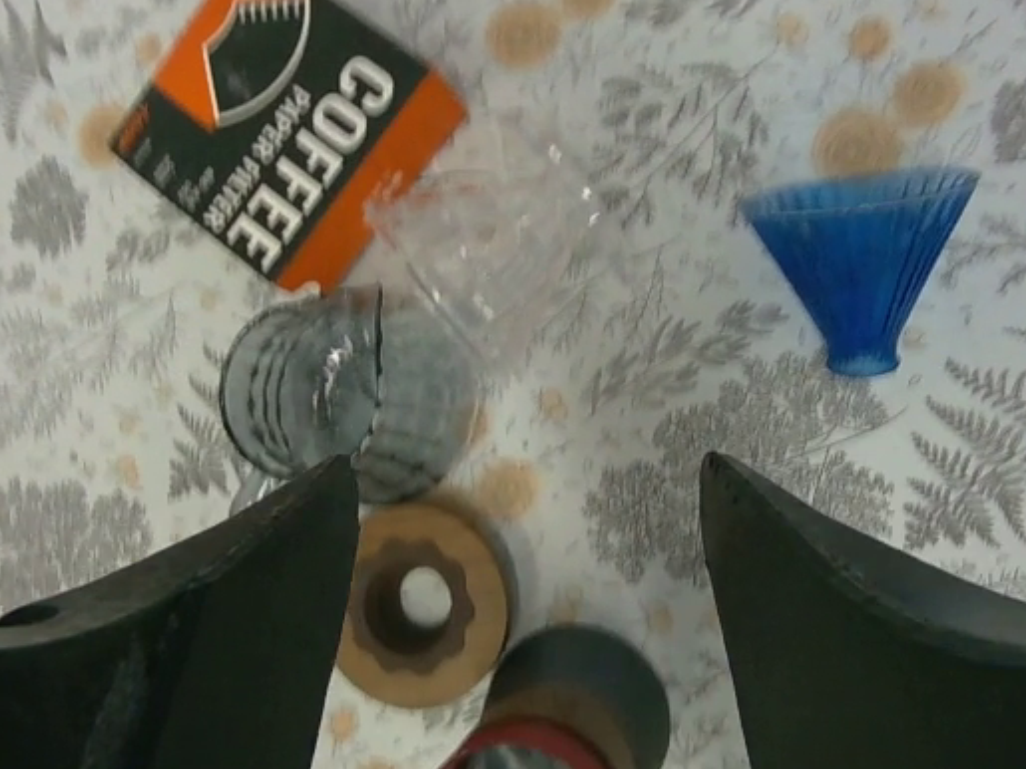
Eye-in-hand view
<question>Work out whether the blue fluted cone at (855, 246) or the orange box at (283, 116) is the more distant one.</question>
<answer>I'd go with the orange box.</answer>
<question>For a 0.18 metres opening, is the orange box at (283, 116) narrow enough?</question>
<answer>yep</answer>
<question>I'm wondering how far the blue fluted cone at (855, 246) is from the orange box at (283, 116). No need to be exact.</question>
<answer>Estimated: 11 inches.</answer>
